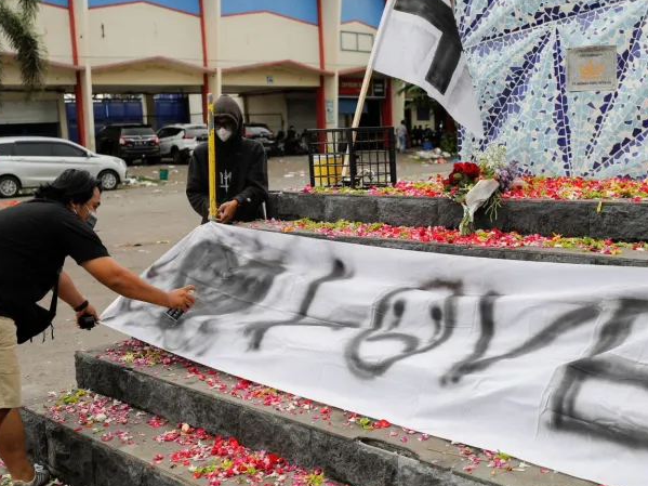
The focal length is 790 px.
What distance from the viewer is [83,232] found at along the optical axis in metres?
4.06

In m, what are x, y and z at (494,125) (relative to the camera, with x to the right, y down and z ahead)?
(1.78, -1.23, 8.09)

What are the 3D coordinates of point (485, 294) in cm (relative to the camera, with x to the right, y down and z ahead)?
(80, 26, 386)

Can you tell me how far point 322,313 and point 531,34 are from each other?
441 cm

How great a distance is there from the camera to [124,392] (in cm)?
486

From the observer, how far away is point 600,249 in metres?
4.59

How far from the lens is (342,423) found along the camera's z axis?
3.66 meters

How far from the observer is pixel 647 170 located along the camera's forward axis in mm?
6957

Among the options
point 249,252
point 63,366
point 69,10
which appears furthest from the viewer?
point 69,10

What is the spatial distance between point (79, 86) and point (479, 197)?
79.4ft

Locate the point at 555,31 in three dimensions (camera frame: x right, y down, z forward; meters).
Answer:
(2.23, -2.04, 7.41)

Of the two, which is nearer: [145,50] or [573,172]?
[573,172]

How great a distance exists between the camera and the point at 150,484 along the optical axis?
3928 mm

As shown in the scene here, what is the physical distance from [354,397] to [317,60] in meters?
29.8

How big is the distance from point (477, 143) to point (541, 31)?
1332 mm

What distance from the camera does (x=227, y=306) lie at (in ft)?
16.6

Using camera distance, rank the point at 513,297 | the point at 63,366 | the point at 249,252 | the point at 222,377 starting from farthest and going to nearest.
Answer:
the point at 63,366
the point at 249,252
the point at 222,377
the point at 513,297

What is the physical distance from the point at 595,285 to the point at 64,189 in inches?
105

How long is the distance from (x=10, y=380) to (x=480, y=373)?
2.28m

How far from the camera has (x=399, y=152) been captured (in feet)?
116

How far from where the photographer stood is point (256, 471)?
3.75 meters

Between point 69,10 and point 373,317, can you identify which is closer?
point 373,317

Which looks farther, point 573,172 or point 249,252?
point 573,172
